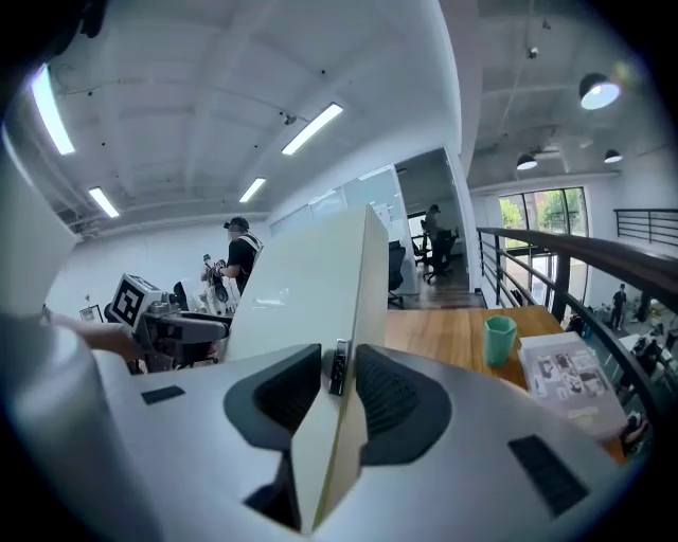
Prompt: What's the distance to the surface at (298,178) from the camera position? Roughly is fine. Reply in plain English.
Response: I'd estimate 380 centimetres.

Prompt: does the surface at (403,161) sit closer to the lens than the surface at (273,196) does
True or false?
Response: true

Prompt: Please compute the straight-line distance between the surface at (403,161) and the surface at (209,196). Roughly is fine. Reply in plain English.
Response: The distance is about 488 centimetres.

